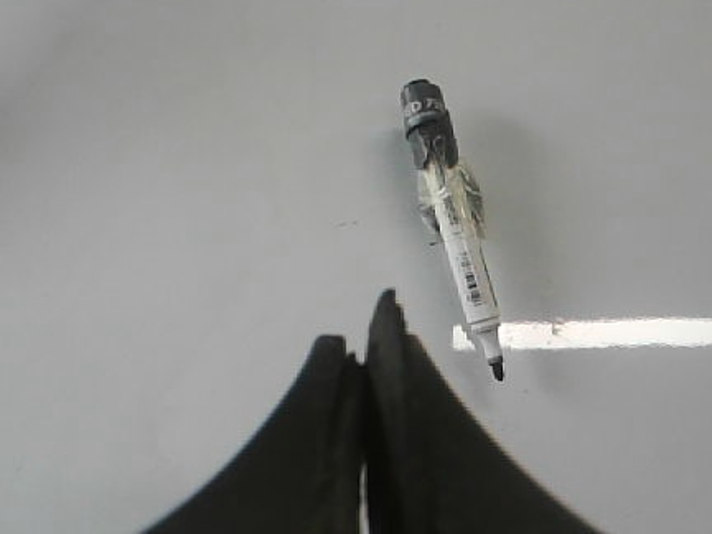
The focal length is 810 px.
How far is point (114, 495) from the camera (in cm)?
35.5
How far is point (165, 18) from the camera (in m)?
0.408
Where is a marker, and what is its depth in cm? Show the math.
Pixel: (452, 201)
Edges: (426, 79), (478, 341)
Span in the image = sqrt((478 - 426)^2 + (341 - 79)^2) = 267 px
Physical span ≈ 11.8 cm
Distance from the camera = focal length * physical span / span in the image = 810 * 11.8 / 267 = 35.8 cm
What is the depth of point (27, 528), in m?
0.354
